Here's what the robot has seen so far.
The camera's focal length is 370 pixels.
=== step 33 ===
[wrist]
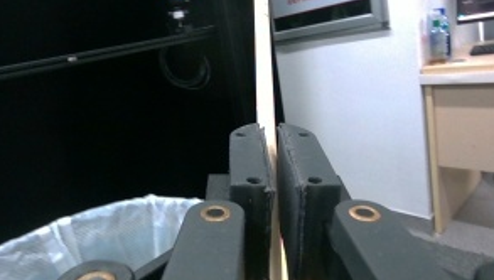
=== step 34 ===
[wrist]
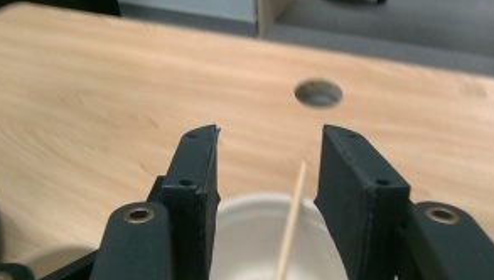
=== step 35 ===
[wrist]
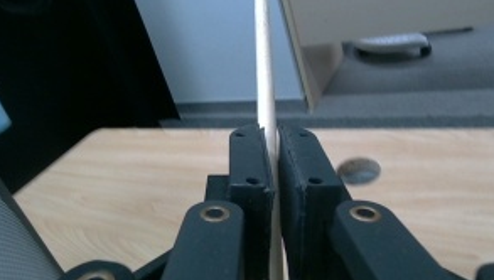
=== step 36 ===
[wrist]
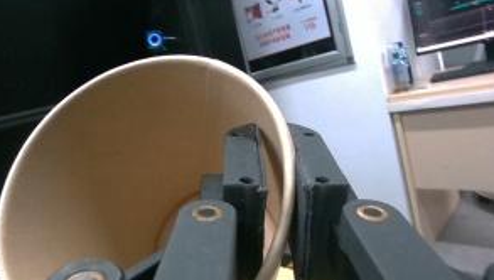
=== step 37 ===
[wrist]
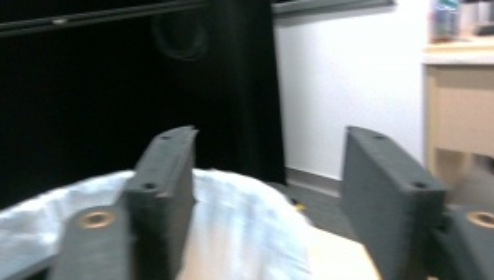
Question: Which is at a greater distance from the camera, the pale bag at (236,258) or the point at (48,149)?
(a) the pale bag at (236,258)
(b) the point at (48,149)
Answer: b

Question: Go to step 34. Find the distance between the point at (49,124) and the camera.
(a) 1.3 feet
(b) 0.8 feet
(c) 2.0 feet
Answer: a

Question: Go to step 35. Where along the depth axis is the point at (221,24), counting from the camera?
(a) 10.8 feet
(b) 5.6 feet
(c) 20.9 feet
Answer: b

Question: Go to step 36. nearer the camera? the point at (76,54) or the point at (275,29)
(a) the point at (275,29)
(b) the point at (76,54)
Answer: b

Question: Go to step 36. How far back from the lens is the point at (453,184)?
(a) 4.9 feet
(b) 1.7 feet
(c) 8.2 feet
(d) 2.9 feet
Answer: a

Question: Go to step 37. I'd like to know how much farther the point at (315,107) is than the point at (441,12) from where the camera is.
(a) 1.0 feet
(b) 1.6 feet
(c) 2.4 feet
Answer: b

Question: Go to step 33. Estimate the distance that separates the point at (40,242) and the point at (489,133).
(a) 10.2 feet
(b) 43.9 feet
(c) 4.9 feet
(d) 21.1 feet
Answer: c

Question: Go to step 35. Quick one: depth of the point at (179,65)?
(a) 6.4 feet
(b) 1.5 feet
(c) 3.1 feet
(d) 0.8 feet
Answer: a

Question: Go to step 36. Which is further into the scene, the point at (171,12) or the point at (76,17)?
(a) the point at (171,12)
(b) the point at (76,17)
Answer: a

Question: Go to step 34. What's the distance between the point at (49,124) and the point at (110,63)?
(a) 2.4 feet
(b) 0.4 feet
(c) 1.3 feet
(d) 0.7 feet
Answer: b

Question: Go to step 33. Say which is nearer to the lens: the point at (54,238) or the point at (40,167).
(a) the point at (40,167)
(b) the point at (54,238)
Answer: b

